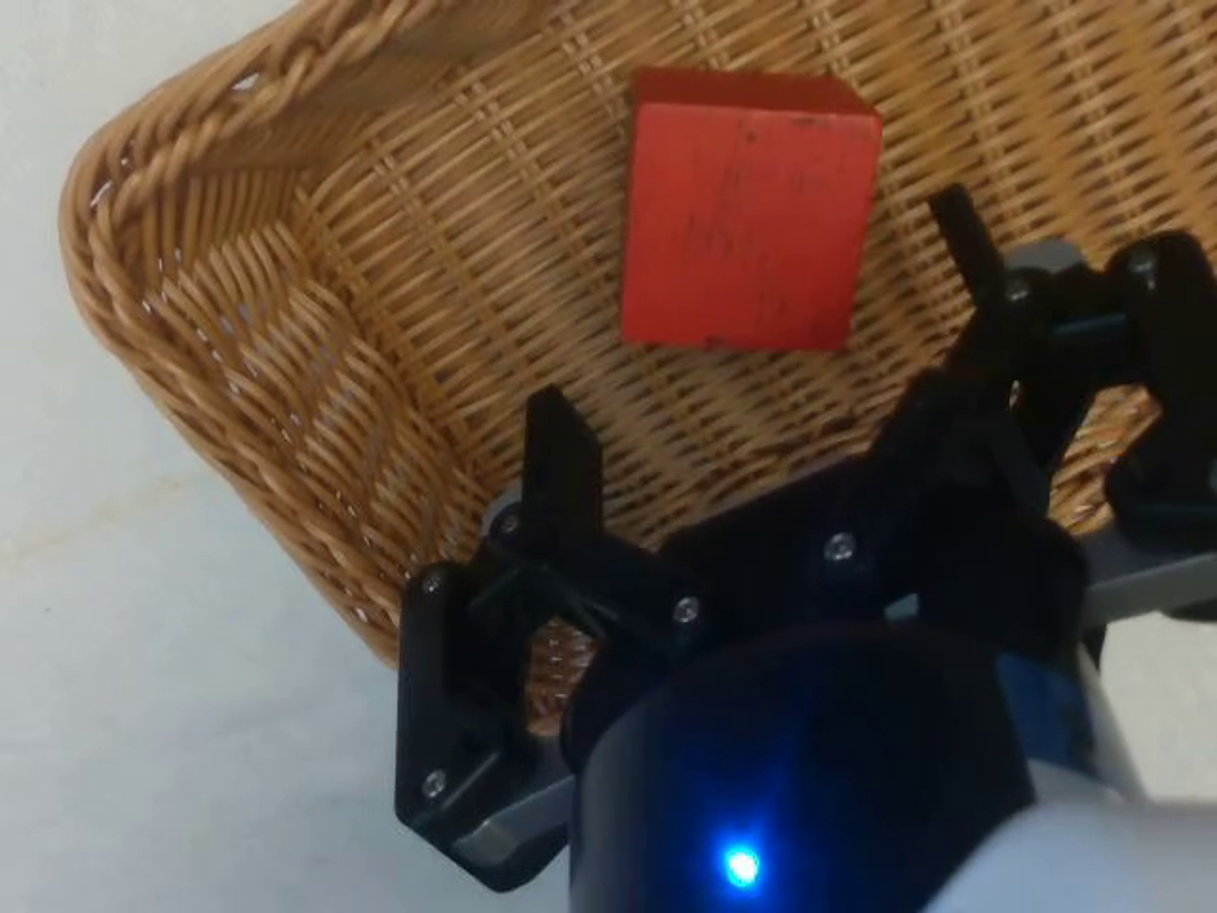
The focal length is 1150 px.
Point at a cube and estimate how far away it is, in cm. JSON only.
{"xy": [752, 212], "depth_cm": 24.4}
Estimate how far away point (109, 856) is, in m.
0.419
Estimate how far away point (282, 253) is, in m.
0.284
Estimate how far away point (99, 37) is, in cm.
28.3
